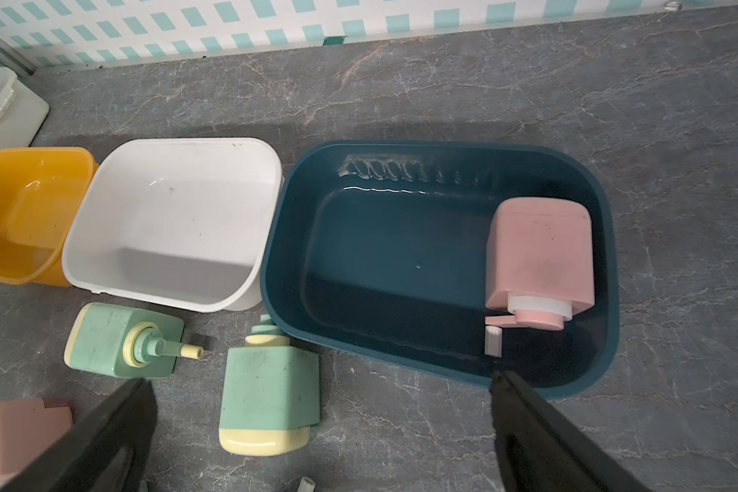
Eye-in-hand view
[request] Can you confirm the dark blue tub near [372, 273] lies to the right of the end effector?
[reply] yes
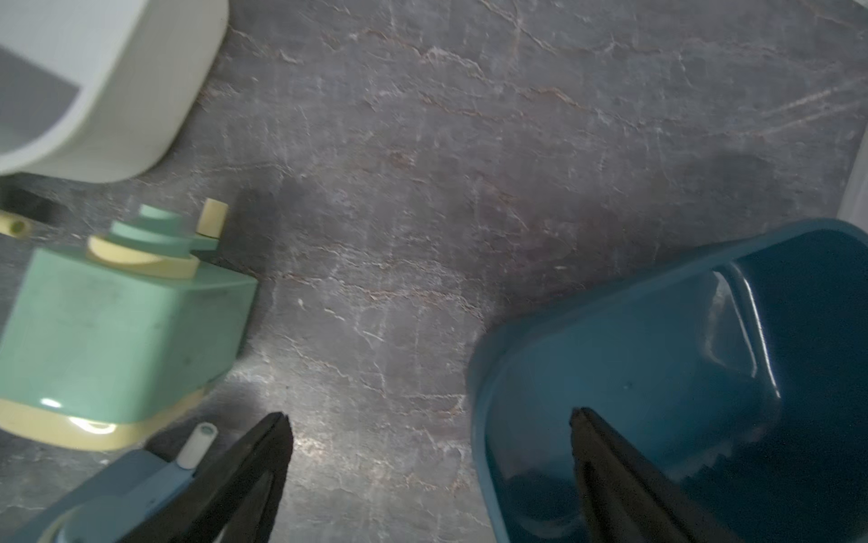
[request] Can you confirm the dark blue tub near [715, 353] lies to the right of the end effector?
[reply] yes
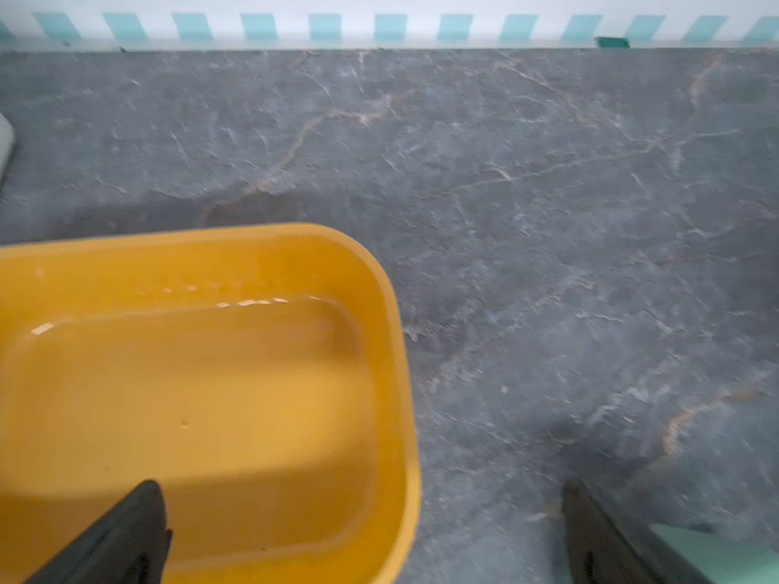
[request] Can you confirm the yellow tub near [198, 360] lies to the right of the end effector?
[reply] no
